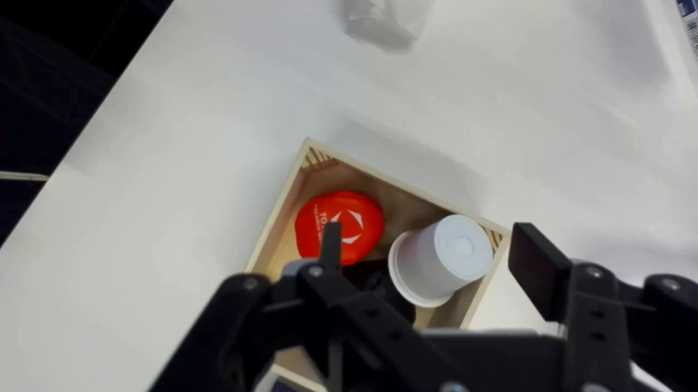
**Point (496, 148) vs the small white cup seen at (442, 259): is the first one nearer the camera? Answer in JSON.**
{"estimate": false}

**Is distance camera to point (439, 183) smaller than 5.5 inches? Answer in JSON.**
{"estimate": false}

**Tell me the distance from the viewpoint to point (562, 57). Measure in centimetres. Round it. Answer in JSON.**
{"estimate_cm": 29}

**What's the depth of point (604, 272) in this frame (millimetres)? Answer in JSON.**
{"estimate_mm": 120}

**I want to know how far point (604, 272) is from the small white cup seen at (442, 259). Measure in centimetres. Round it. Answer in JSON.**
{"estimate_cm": 9}

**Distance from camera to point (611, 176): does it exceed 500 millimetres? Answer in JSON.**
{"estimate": false}

